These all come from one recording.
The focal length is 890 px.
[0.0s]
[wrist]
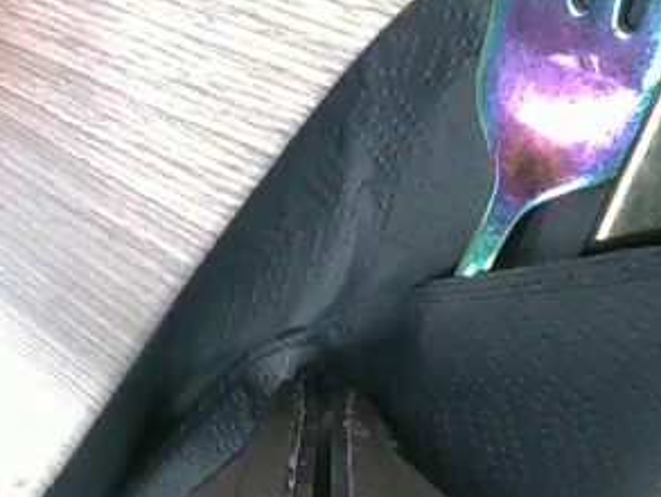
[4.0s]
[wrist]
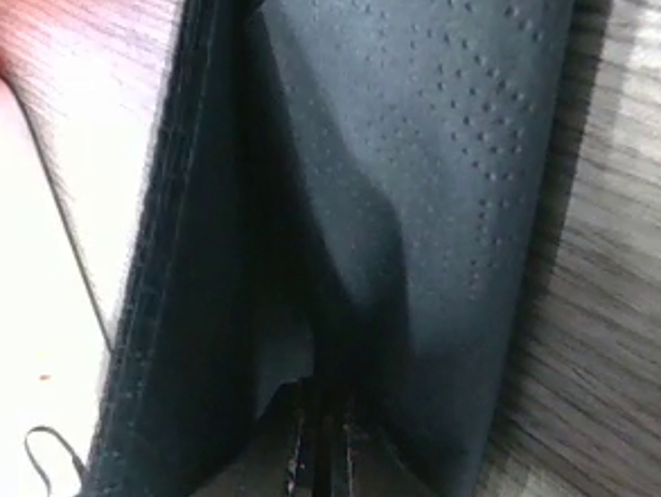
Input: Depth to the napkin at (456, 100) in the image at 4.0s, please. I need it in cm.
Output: 9.2 cm
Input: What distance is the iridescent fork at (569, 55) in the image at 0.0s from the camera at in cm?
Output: 10.3 cm
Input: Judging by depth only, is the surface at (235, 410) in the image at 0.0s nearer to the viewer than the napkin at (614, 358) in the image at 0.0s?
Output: No
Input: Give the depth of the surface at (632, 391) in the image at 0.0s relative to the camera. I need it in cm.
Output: 10.6 cm
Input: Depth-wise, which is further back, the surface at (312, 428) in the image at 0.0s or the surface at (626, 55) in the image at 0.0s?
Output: The surface at (312, 428) in the image at 0.0s
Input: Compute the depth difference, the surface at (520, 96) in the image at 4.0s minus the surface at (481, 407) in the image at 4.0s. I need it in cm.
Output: -2.9 cm
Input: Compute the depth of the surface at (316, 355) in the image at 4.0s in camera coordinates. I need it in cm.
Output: 13.9 cm
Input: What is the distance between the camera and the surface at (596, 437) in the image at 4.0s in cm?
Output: 10.4 cm
